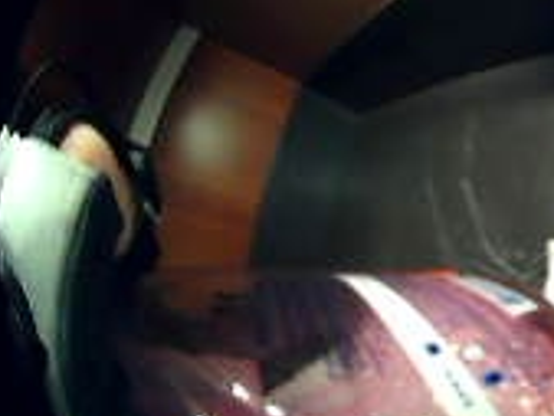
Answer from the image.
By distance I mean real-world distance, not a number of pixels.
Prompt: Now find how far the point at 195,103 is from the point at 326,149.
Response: 35.7 cm

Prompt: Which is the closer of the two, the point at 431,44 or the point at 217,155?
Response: the point at 431,44

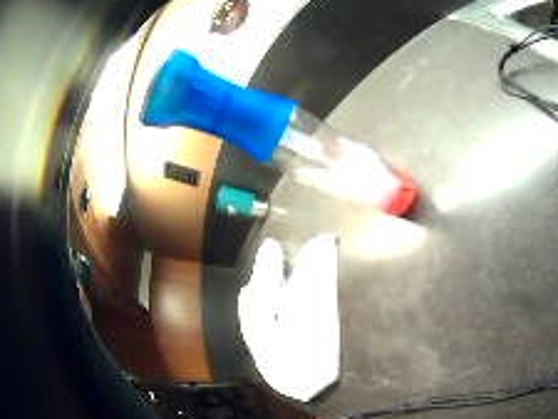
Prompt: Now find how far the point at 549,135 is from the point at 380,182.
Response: 17.8 cm

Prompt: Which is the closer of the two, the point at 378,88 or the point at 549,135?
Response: the point at 549,135

